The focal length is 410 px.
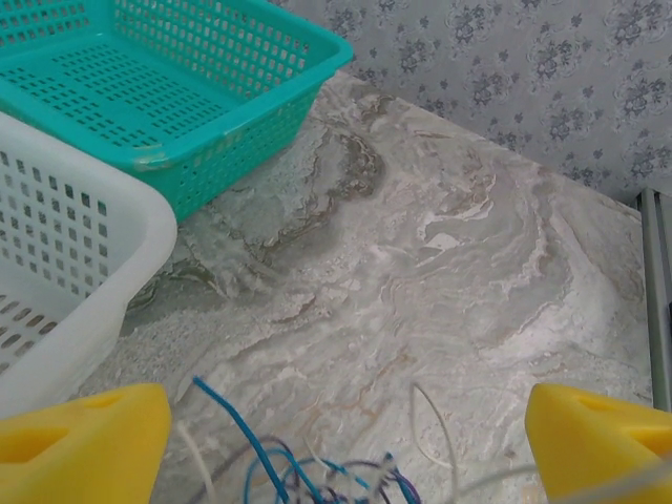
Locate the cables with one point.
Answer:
(315, 467)

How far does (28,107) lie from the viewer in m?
0.226

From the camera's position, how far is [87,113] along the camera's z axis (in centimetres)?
38.9

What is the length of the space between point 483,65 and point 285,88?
1.213 feet

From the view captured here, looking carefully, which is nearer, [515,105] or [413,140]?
[413,140]

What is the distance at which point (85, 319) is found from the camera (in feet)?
0.511

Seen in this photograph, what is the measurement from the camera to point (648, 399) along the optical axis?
0.321 metres

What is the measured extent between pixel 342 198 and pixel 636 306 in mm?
300

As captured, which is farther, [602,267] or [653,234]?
[653,234]

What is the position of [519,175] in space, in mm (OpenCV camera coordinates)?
(215, -93, 496)

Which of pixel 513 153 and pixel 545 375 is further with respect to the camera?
pixel 513 153

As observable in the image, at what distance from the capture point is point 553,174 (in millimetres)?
517

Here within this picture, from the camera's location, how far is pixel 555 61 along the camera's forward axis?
514 mm

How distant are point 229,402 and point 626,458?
225 millimetres

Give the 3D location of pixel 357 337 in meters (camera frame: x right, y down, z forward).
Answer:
(0.012, 0.062, 0.299)

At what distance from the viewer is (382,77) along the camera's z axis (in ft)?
2.055

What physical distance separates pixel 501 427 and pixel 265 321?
177mm

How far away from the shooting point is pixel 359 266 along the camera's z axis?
34.5cm
